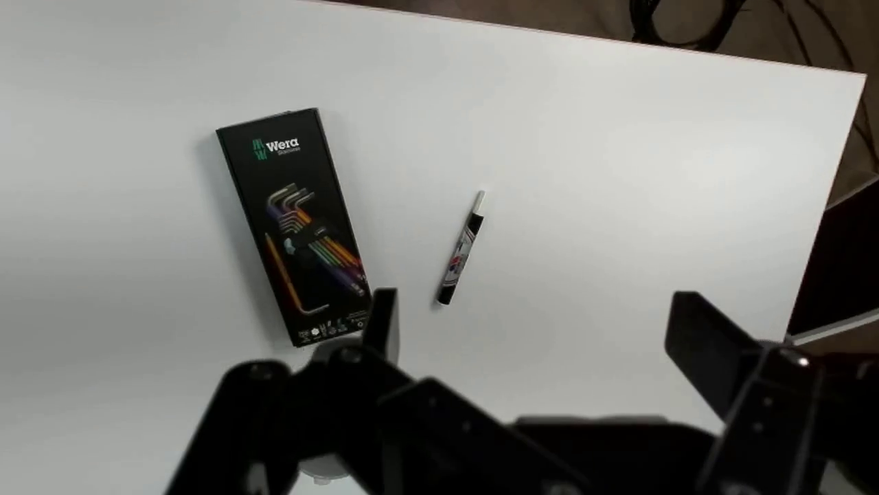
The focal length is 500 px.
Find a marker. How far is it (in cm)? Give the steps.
Location: (474, 221)
Endpoints: (440, 303), (483, 197)
Apparent size = √((483 − 440)² + (303 − 197)²) = 114 px
Real size ≈ 13.6 cm
Depth = focal length × real size ÷ apparent size = 500 × 13.6 ÷ 114 = 59.6 cm
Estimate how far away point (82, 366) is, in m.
0.548
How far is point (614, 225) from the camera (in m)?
0.630
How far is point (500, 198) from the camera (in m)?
0.588
